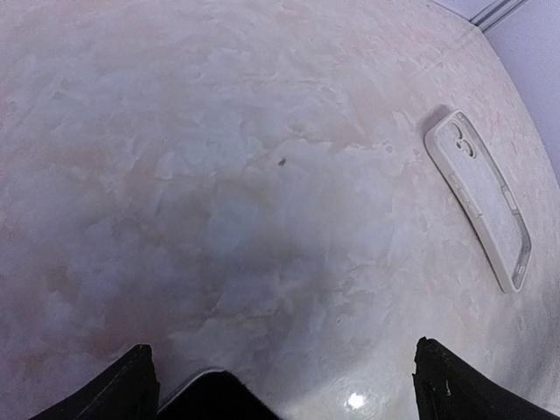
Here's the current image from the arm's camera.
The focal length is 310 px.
Is it a move to the right to line the TCP up with the phone case at column 481, row 206?
Yes
The phone case at column 481, row 206 — how far ahead of the fingertips along the approach axis?
~12.4cm
